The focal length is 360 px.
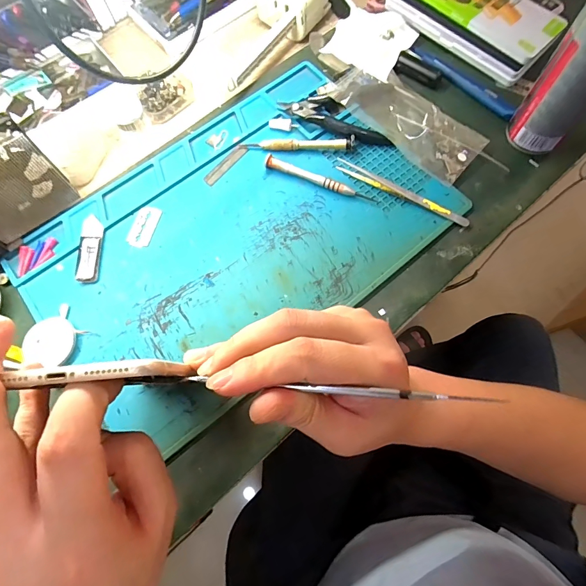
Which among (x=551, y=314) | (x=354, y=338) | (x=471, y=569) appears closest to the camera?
(x=354, y=338)

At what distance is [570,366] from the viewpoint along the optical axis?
103.9 centimetres

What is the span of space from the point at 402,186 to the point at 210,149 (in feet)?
0.654

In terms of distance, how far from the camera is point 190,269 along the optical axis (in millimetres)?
328

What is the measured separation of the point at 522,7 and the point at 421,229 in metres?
0.288

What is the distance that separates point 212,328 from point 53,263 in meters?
0.166

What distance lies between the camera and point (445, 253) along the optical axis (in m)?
0.325

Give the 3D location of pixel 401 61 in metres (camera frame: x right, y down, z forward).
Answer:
(0.118, -0.252, 0.388)

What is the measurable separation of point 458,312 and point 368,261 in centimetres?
73.2

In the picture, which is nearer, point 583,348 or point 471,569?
point 471,569

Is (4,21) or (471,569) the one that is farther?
(4,21)

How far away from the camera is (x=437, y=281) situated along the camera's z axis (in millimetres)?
319

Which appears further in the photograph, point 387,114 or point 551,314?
point 551,314

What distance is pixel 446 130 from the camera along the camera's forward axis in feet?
1.192

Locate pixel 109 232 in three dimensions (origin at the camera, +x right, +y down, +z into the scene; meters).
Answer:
(-0.174, -0.057, 0.339)

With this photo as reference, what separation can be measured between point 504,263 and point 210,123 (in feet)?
4.328

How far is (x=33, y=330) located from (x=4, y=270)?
7.4cm

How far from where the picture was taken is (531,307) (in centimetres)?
135.6

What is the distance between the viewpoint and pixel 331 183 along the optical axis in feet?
1.125

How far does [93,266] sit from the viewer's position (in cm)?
32.8

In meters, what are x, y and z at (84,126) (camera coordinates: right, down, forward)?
(-0.218, -0.174, 0.374)

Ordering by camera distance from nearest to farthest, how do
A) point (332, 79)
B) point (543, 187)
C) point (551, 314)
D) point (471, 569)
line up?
point (471, 569), point (543, 187), point (332, 79), point (551, 314)

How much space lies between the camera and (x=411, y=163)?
0.356m
